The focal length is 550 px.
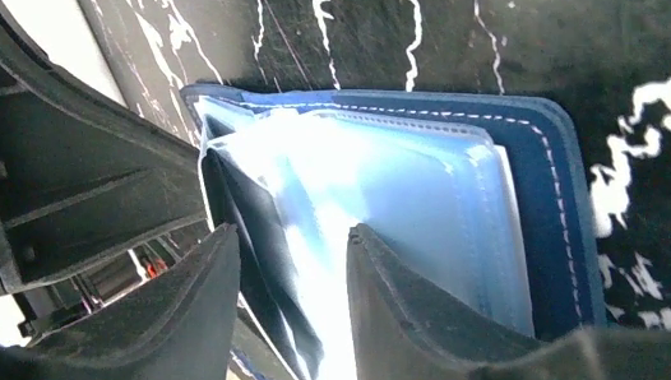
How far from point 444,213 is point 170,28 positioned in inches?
5.17

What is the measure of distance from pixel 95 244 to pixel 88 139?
1.45 inches

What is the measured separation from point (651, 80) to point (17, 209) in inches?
6.51

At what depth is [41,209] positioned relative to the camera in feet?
0.54

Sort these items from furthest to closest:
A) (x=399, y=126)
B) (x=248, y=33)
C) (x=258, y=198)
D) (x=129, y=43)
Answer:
(x=129, y=43), (x=258, y=198), (x=248, y=33), (x=399, y=126)

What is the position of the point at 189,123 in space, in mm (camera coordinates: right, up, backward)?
(-63, 29, -232)

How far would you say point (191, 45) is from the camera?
18.5 cm

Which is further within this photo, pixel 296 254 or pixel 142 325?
pixel 296 254

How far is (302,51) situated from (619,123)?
0.247 ft

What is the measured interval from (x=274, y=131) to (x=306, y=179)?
16mm

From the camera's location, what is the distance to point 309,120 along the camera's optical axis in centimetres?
13.9

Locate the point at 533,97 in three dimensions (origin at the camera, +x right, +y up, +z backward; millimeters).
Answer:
(30, 14, -87)

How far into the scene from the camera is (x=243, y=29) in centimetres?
15.0

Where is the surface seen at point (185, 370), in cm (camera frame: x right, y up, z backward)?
(-2.2, -2.7, -8.1)

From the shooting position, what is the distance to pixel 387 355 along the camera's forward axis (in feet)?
0.28

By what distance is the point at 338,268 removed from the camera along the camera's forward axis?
0.17m

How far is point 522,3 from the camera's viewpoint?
0.08 m

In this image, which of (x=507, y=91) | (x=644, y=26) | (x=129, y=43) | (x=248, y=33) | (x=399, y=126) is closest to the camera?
(x=644, y=26)

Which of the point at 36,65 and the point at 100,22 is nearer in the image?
the point at 36,65

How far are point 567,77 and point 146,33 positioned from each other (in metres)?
0.18

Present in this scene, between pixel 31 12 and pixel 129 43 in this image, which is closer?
pixel 129 43

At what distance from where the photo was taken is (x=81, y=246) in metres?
0.18

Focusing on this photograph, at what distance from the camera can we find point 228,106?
0.17 m
